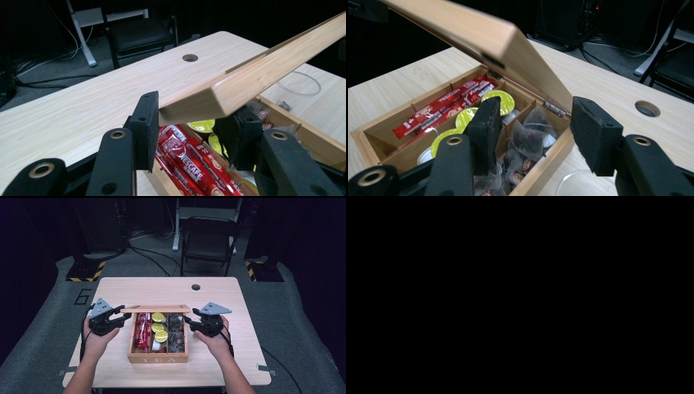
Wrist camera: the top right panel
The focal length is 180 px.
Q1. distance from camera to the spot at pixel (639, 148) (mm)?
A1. 61

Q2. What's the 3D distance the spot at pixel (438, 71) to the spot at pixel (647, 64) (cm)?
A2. 178.1

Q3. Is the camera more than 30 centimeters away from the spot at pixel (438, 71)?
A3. yes

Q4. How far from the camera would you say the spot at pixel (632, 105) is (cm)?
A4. 39.0

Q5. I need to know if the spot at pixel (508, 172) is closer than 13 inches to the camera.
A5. yes

